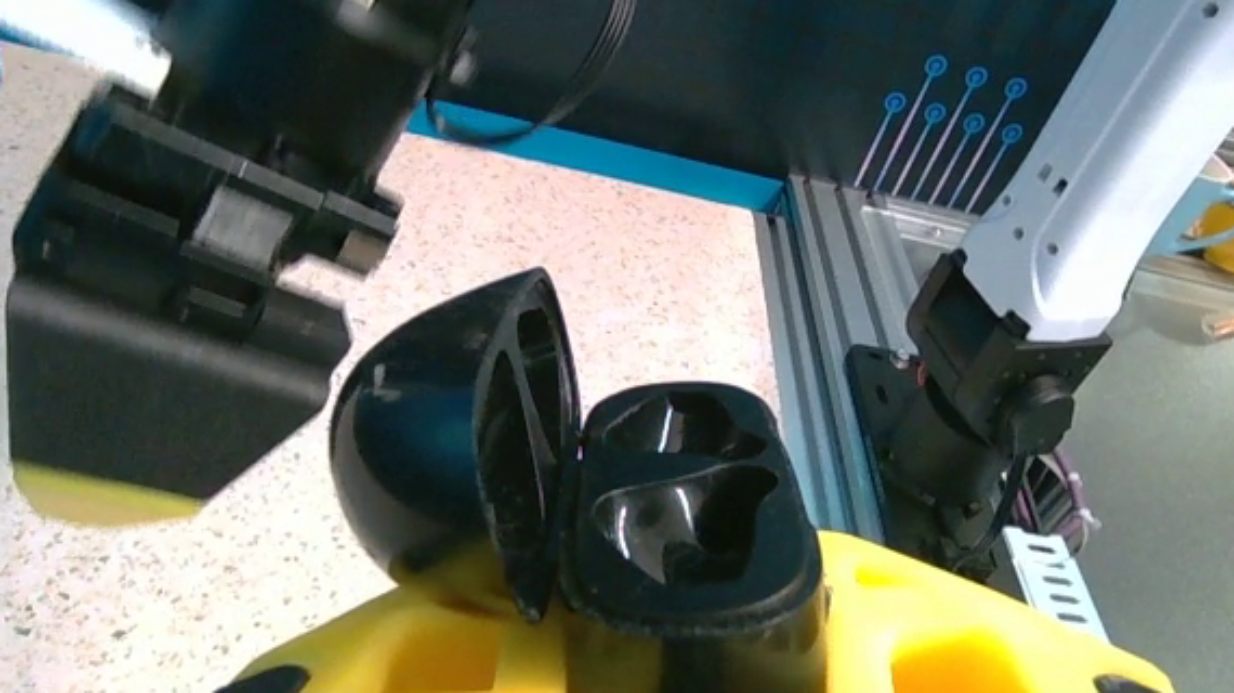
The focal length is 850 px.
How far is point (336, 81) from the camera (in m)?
0.18
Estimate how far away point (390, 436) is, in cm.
6.2
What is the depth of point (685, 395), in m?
0.09
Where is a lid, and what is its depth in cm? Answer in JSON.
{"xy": [457, 414], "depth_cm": 6.3}
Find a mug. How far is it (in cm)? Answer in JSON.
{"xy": [1217, 185], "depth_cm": 73.1}
